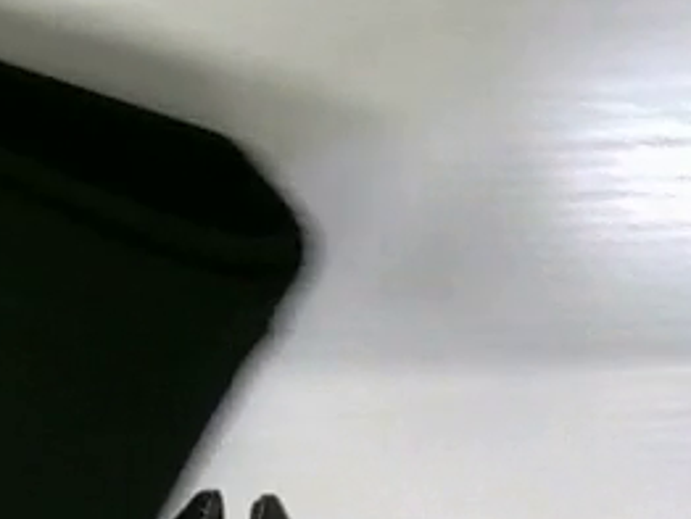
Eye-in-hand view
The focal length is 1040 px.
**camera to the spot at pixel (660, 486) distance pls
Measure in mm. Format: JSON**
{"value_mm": 233}

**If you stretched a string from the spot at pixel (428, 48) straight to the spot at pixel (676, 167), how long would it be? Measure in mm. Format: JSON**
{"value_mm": 51}

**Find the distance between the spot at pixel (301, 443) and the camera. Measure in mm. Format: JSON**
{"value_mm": 218}

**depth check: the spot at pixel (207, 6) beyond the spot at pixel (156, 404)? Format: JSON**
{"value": false}

